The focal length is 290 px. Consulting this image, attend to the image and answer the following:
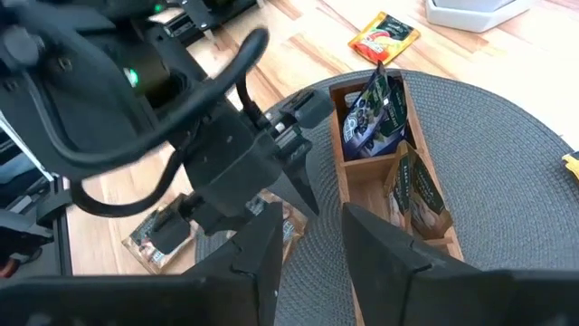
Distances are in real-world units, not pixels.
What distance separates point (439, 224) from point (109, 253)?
1.162ft

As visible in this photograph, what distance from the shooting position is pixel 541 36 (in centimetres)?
33.0

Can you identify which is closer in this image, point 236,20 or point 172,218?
point 172,218

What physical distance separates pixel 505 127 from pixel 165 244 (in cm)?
33.3

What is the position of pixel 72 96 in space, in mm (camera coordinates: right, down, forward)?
(-98, -31, 132)

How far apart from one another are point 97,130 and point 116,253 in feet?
0.863

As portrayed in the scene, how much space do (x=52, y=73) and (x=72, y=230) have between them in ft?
1.083

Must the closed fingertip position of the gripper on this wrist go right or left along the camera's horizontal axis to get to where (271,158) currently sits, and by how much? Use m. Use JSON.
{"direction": "left", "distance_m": 0.020}

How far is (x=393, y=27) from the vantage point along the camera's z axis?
15.46 inches

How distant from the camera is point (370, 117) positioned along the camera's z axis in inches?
9.94

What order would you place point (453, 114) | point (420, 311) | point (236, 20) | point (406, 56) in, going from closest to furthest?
point (420, 311), point (453, 114), point (406, 56), point (236, 20)

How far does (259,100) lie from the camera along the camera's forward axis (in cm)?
40.0

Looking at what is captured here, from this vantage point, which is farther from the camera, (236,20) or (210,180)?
(236,20)

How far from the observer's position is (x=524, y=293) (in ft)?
0.118

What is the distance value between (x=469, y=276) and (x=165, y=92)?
0.571ft

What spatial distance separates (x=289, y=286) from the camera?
0.892ft

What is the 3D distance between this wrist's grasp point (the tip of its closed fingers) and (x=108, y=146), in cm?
10.4

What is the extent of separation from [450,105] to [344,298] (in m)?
0.230

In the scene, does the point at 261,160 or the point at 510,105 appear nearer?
the point at 261,160

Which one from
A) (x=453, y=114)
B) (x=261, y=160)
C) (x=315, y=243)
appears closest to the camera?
(x=261, y=160)

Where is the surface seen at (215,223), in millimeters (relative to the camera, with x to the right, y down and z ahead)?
(-57, 46, 233)

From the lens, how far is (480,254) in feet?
0.796

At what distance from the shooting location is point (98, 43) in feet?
0.455

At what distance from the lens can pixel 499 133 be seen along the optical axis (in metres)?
0.287

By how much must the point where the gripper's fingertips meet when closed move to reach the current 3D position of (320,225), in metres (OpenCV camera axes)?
(0.023, 0.042, 0.183)

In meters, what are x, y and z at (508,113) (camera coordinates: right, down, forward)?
(0.225, -0.052, 0.294)

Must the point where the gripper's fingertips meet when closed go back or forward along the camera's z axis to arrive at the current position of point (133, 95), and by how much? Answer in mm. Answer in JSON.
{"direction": "forward", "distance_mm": 29}
